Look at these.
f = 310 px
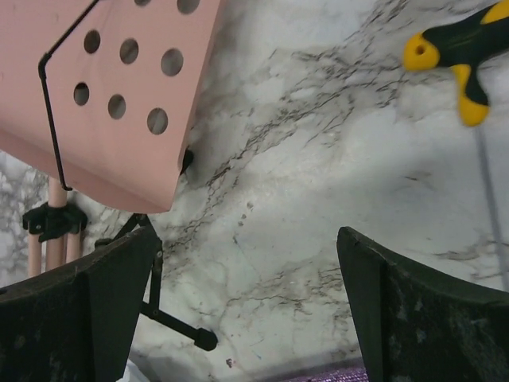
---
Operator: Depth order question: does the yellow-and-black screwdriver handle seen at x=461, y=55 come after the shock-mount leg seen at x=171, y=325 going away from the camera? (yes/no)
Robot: No.
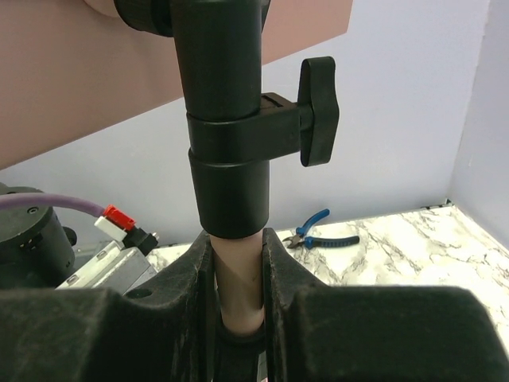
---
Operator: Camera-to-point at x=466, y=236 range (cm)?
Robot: 61.0 centimetres.
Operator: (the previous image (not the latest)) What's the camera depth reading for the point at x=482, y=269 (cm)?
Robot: 17.6 centimetres.
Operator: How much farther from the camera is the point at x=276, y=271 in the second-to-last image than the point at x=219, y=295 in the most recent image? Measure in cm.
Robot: 12.4 centimetres.
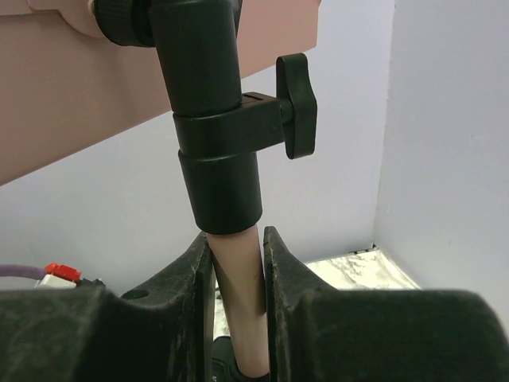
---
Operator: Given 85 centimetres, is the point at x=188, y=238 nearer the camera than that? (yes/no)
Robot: Yes.
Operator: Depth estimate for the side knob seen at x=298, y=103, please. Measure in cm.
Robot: 10.5 centimetres.
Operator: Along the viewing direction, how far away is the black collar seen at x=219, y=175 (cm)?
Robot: 9.6 centimetres.
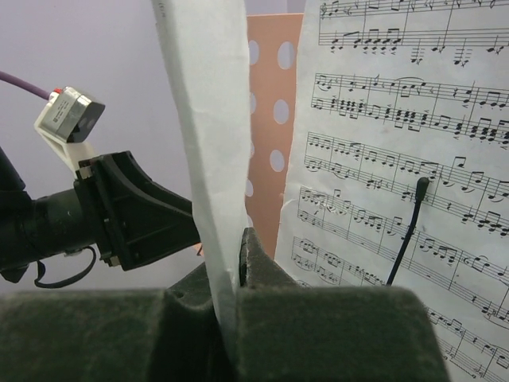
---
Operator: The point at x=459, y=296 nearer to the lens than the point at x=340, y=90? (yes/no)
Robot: Yes.
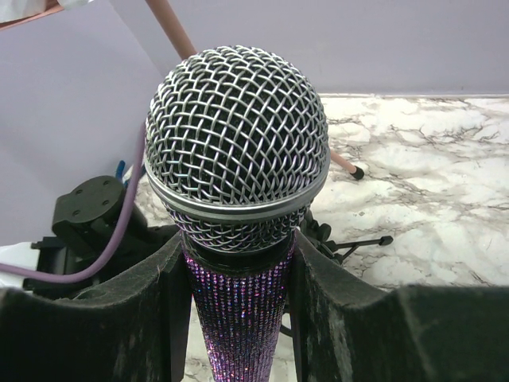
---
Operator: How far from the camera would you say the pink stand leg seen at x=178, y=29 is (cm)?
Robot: 32.4 centimetres.
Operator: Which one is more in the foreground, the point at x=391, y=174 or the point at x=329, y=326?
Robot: The point at x=329, y=326.
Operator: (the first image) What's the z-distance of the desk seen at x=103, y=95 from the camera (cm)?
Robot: 24.9 centimetres.
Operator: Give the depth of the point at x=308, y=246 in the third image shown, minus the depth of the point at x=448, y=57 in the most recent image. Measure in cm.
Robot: 18.7 centimetres.
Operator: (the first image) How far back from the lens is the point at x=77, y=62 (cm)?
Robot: 25.8 centimetres.
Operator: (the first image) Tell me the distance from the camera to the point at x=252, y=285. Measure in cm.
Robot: 26.3 centimetres.
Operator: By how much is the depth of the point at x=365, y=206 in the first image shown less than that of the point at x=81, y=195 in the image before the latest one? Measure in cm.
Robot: 5.0 centimetres.
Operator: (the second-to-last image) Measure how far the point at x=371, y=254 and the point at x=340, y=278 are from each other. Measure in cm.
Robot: 3.6 centimetres.
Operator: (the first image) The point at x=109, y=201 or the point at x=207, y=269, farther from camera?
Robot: The point at x=207, y=269.
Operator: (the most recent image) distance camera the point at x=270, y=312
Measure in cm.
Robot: 12.2 centimetres.
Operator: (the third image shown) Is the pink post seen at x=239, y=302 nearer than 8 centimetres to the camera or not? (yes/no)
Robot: No.
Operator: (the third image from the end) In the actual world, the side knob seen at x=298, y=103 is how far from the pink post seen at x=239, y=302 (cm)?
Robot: 7.8 centimetres.
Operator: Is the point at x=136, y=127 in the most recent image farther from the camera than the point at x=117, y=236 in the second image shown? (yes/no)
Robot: Yes.
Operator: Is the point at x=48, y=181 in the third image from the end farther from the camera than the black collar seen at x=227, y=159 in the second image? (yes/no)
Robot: Yes.
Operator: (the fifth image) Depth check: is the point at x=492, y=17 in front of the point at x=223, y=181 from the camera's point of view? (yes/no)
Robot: No.
